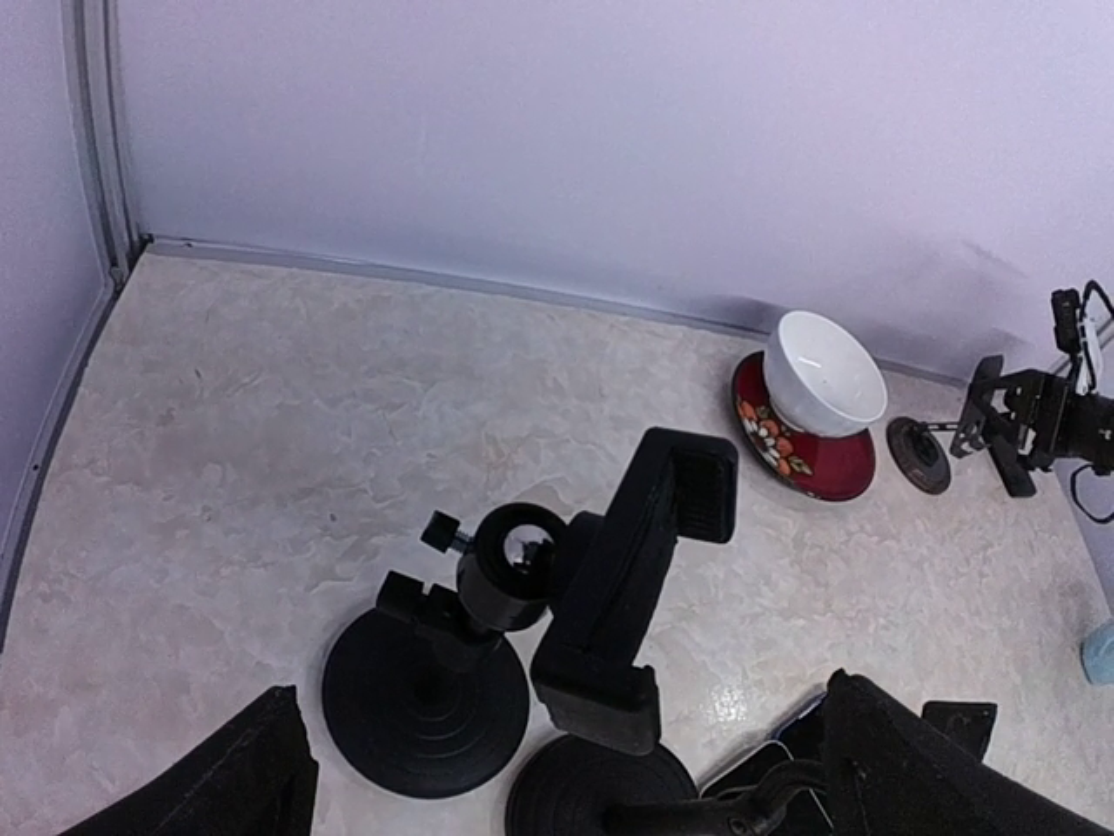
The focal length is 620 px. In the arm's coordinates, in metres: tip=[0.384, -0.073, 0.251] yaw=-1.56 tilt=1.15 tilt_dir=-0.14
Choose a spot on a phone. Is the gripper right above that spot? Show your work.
Phone: pixel (737, 775)
Spot straight below the gripper: (417, 793)
Offset right in the picture ~ 0.188 m
Offset up in the picture ~ 0.010 m
Picture right, in the arm's axes = (cos(yaw), sin(yaw)) = (cos(-1.56), sin(-1.56)) = (0.011, -1.000)
Picture up, in the arm's axes = (-sin(yaw), cos(yaw)) = (1.000, 0.011)
Move = offset right * picture right + offset up * picture up = 0.188 * (0.011, -1.000) + 0.010 * (1.000, 0.011) = (0.012, -0.188) m
New position = tip + move = (0.384, -0.073) + (0.012, -0.188) = (0.396, -0.261) m
Length of the move = sqrt(0.012**2 + (-0.188)**2) = 0.188 m
Lined up (within 0.02 m)? 0.188 >= 0.02, so no
